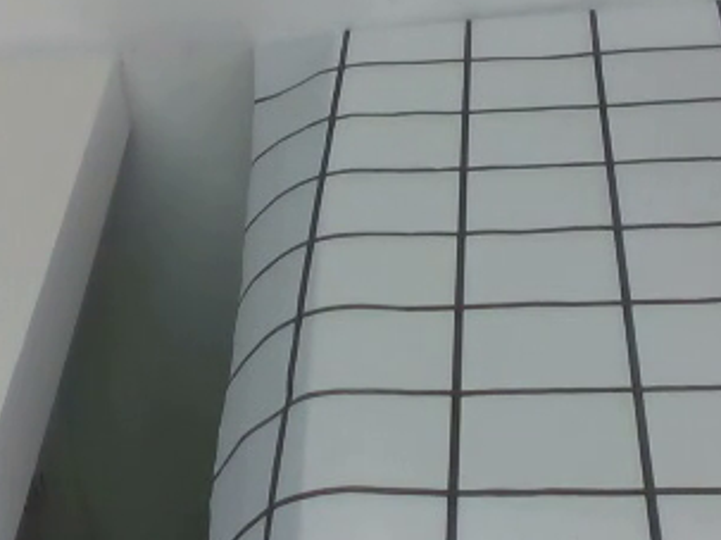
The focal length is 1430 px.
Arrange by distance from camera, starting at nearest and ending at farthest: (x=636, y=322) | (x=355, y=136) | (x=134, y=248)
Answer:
(x=636, y=322) → (x=355, y=136) → (x=134, y=248)

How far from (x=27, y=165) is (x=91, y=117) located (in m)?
0.04

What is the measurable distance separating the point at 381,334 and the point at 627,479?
0.09 meters

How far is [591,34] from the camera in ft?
1.82

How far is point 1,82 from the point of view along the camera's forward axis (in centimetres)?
57.7

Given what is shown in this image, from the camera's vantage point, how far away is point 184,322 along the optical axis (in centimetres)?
65.9

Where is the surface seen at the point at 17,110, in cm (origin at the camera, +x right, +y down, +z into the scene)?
(-13.1, -6.1, 55.7)

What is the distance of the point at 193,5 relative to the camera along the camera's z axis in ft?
1.89

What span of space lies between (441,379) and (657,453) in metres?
0.06

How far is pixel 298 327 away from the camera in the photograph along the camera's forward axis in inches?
16.65

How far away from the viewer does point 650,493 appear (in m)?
0.35

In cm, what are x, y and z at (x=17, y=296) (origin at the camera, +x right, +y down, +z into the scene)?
(-10.8, 0.8, 45.3)

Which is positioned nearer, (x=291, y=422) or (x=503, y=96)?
(x=291, y=422)

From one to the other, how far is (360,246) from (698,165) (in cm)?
11.5

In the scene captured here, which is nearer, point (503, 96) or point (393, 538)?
point (393, 538)

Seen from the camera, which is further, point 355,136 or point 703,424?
point 355,136

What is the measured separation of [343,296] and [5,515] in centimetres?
11.7

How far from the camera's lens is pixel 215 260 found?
64.0 cm

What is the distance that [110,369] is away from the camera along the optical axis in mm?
675

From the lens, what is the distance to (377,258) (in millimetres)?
445

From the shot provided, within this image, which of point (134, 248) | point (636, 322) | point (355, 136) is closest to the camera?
point (636, 322)

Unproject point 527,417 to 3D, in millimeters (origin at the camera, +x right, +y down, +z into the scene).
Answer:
(44, 39, 377)

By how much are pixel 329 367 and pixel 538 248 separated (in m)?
0.08
